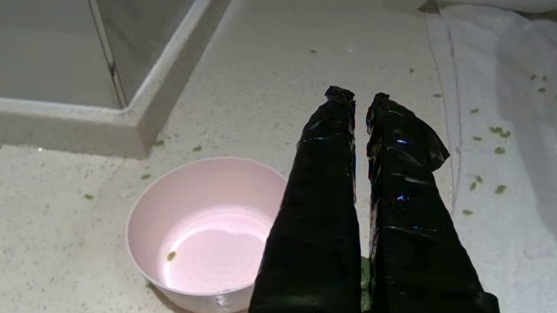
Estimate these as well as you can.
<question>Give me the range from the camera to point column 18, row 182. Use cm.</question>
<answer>The depth is 43.0 cm.</answer>
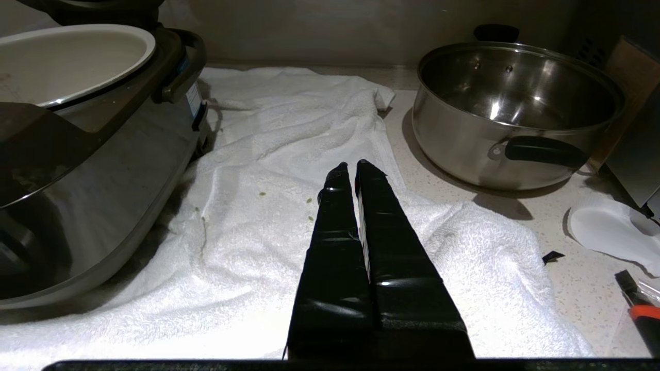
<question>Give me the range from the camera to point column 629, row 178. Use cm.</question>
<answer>The depth is 38.2 cm.</answer>
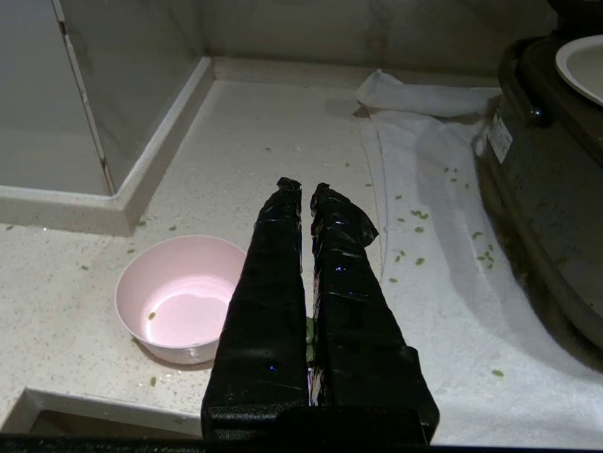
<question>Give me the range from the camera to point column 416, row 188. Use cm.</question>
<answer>The depth is 51.7 cm.</answer>
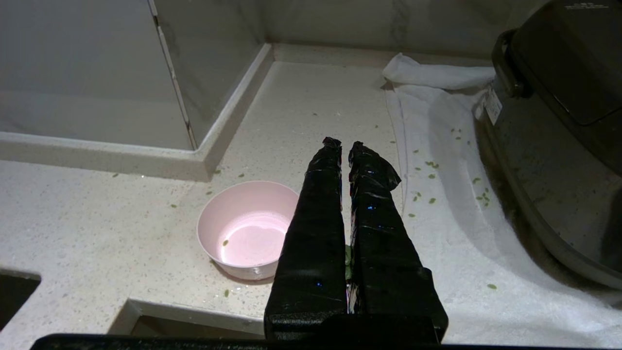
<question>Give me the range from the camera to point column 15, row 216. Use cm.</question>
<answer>The depth is 40.2 cm.</answer>
